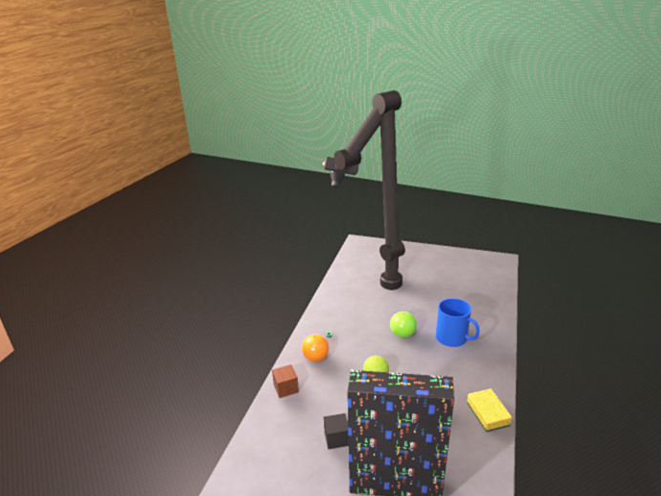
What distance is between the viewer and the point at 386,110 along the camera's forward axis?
1.480 metres

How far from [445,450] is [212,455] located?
1.297 meters

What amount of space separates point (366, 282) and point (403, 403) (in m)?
0.849

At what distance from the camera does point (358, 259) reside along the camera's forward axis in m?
1.913

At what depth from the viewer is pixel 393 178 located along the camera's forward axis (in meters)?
1.578

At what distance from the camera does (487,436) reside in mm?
1211

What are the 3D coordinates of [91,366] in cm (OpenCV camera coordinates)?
(-110.2, 54.9, 249.1)

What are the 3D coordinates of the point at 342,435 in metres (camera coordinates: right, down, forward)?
(0.027, 0.419, 1.183)

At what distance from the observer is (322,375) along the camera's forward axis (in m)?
1.405

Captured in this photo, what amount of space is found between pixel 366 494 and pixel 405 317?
0.529 metres

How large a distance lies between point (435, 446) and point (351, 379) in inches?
8.16

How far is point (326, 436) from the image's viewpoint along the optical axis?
3.953 feet

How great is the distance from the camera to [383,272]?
1766mm

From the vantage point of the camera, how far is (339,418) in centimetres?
120.9

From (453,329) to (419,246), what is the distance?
1.872 feet

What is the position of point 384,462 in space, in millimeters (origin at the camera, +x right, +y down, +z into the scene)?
(106, 420, 1036)

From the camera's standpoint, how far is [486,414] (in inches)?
48.38

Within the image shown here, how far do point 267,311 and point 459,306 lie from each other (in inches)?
58.50
